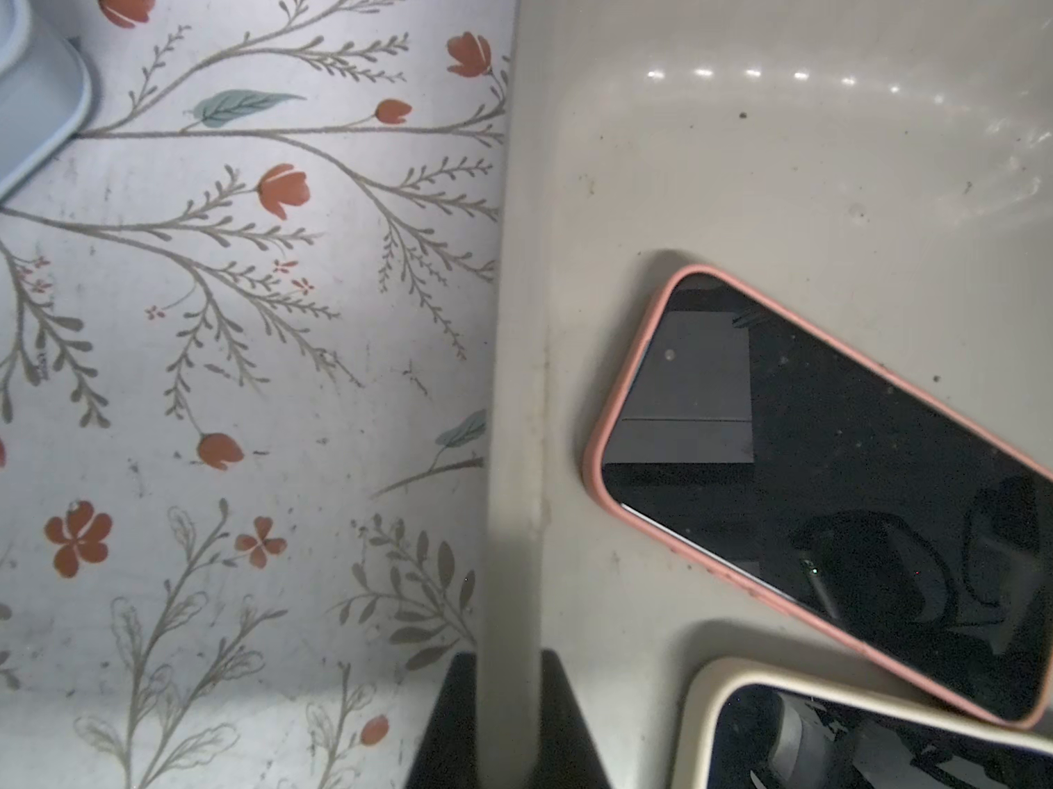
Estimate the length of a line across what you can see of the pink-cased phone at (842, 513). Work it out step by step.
True size: about 6.9 cm
Opposite edges: (783, 613), (918, 388)
Size in the image = sqrt((918 - 783)^2 + (613 - 388)^2) = 262 px
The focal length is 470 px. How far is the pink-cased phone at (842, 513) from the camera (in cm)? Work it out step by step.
Distance from the camera = focal length * true size / size in the image = 470 * 6.9 / 262 = 12.4 cm
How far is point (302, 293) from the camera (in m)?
0.138
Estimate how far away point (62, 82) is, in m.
0.126
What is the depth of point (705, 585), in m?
0.125
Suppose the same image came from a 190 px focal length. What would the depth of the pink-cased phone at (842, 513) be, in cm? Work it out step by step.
Distance from the camera = focal length * true size / size in the image = 190 * 6.9 / 262 = 5.0 cm
